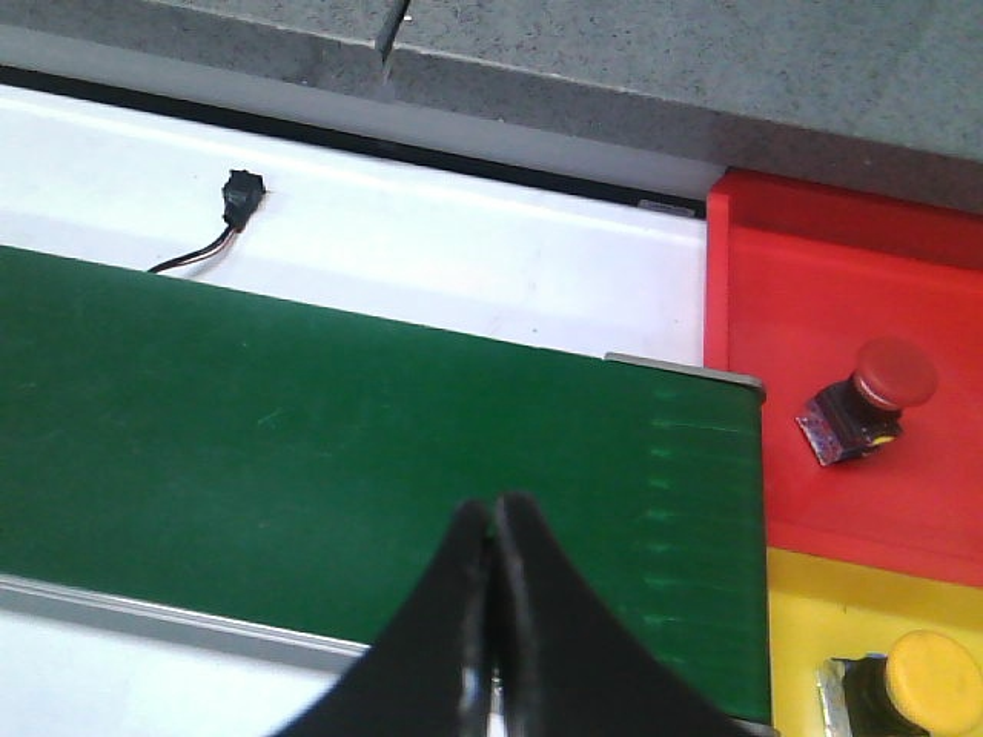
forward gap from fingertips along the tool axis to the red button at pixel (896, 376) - 24.2 centimeters
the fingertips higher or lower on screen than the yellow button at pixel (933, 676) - higher
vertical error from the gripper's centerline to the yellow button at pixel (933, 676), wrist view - 14.8 centimeters down
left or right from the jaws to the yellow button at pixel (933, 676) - right
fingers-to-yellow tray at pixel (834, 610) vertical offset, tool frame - 18.2 centimeters down
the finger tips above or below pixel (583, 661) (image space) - above
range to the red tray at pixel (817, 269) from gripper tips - 45.0 centimeters
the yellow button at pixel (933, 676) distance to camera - 29.2 centimeters
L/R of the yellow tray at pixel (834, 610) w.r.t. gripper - right
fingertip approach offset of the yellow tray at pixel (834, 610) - 21.3 centimeters
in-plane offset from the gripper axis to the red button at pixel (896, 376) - 19.2 centimeters right / 6.9 centimeters down
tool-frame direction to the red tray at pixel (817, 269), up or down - down
